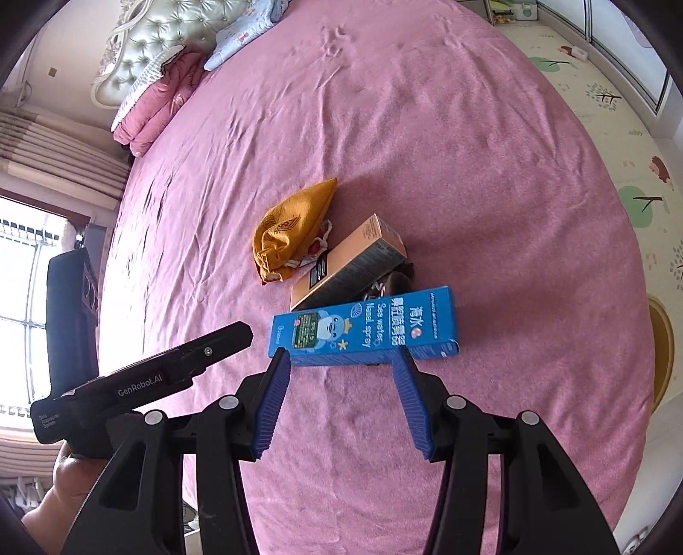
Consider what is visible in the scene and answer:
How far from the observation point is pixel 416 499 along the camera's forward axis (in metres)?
0.20

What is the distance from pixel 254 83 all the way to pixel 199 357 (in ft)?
2.41

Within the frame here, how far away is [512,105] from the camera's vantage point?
8.42 inches

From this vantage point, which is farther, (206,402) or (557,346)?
(206,402)

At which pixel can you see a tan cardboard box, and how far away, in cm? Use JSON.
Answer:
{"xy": [350, 264], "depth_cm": 22.2}

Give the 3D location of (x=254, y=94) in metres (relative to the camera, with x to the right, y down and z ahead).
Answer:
(-0.216, -0.490, 0.507)

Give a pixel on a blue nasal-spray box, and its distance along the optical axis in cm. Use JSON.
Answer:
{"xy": [363, 328], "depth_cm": 21.0}

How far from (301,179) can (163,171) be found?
0.77 meters

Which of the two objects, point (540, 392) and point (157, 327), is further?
point (157, 327)

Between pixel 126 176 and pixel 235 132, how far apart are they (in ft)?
6.19

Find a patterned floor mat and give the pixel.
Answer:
(618, 149)

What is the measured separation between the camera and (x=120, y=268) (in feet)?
2.86

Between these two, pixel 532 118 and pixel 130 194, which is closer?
pixel 532 118

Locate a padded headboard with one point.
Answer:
(162,39)

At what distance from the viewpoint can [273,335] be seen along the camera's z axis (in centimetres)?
25.4

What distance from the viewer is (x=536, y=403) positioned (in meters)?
0.17

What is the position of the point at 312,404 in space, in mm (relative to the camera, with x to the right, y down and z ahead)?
(-31, 135, 280)

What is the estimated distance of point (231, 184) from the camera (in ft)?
1.45

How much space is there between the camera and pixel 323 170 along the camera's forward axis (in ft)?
1.08

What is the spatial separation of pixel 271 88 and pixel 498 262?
0.60 m

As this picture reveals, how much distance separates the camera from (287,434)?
291 millimetres

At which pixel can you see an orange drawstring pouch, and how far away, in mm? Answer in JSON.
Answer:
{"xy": [290, 226], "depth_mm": 283}
